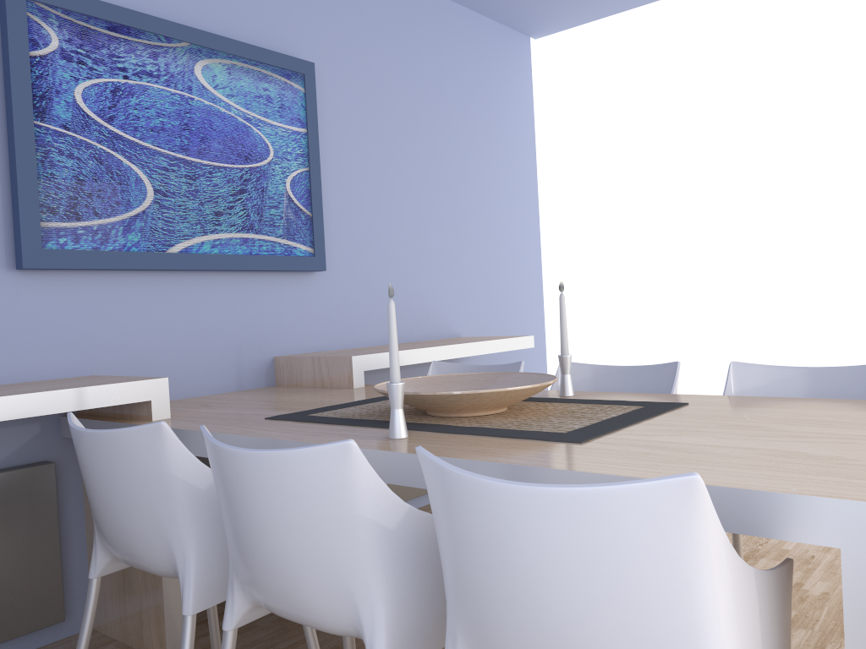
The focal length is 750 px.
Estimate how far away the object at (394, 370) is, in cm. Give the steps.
Endpoints: (392, 287), (398, 439)
Real size ≈ 33.9 cm
Size in pixels = √((398 − 392)² + (439 − 287)²) = 152 px
Depth = focal length × real size ÷ size in pixels = 750 × 33.9 ÷ 152 = 167.3 cm
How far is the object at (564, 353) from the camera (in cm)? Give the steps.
Endpoints: (562, 282), (565, 397)
Real size ≈ 34.7 cm
Size in pixels = √((565 − 562)² + (397 − 282)²) = 115 px
Depth = focal length × real size ÷ size in pixels = 750 × 34.7 ÷ 115 = 226.3 cm
